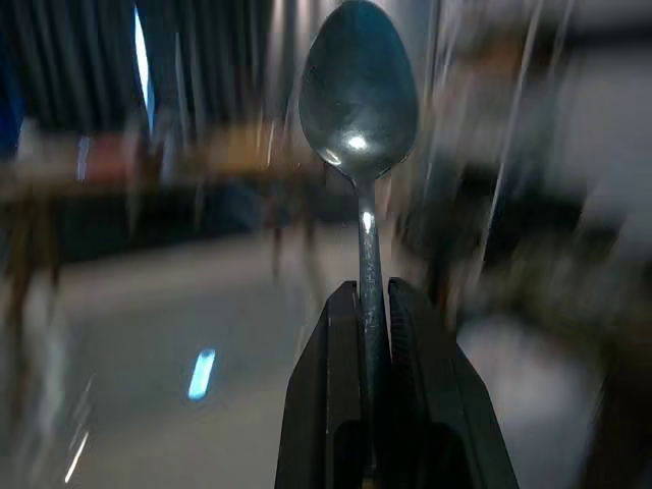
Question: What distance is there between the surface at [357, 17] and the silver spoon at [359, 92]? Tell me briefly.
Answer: Around 2.7 cm, point to point.

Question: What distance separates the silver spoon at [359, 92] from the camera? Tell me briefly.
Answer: 12.7 cm.

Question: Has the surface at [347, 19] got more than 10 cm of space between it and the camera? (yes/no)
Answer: Yes.

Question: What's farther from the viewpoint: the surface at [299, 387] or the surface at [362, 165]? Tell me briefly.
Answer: Probably the surface at [362, 165].

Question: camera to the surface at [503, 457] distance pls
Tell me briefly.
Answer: 6.6 cm from the camera.

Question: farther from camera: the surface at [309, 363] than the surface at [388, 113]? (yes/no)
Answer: No.

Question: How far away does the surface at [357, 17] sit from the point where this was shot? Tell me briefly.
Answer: 13.4 cm, roughly.

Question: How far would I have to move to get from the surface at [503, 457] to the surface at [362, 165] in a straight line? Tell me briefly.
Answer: 8.6 cm or so.

